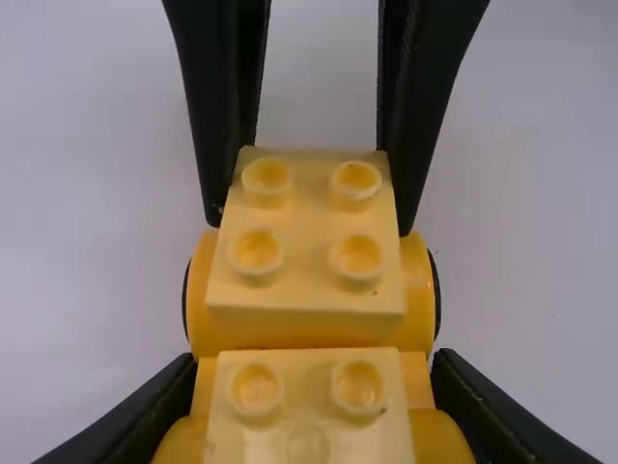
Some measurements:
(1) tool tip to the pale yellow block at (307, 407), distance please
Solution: 38 mm from the fingertips.
